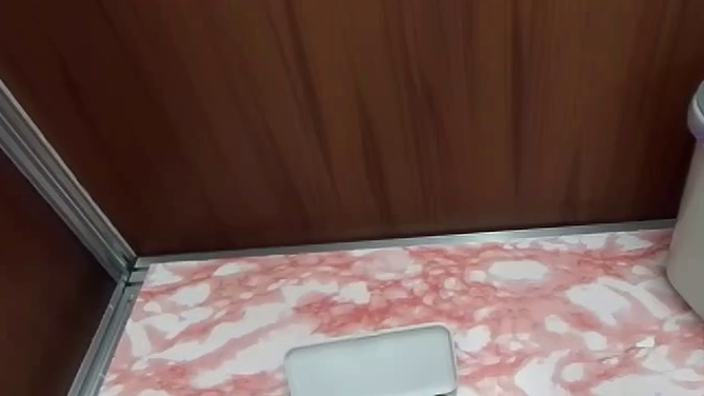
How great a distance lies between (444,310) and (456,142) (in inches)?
9.22

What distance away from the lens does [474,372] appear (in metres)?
0.678

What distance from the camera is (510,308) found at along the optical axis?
73.5 cm

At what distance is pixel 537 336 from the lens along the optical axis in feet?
2.285

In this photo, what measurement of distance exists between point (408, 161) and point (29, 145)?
0.486 metres

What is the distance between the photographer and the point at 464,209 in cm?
84.7

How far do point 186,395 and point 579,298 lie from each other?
538mm

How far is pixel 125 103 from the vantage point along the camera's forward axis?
0.766 meters

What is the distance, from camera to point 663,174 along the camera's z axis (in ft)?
2.516

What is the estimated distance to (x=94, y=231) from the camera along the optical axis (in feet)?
2.994

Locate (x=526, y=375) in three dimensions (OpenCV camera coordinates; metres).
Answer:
(0.219, 0.223, 0.659)

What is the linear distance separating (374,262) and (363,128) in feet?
0.680

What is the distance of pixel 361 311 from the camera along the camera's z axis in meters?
0.782

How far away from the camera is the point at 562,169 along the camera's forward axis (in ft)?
2.540

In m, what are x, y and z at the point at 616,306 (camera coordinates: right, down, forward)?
(0.360, 0.148, 0.702)

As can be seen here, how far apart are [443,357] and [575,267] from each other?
0.258 metres

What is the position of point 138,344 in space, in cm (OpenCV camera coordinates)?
(-29.2, 20.7, 82.2)
